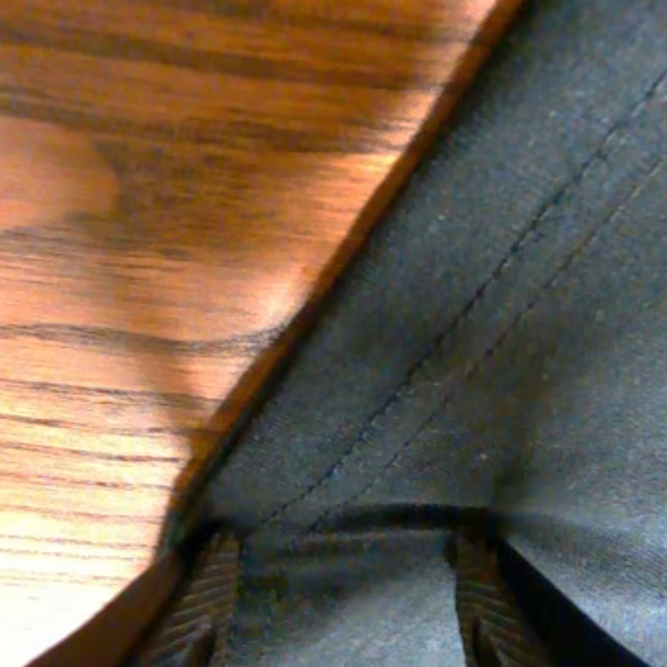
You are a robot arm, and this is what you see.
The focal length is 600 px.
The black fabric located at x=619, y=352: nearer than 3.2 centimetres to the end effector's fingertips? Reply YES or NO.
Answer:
NO
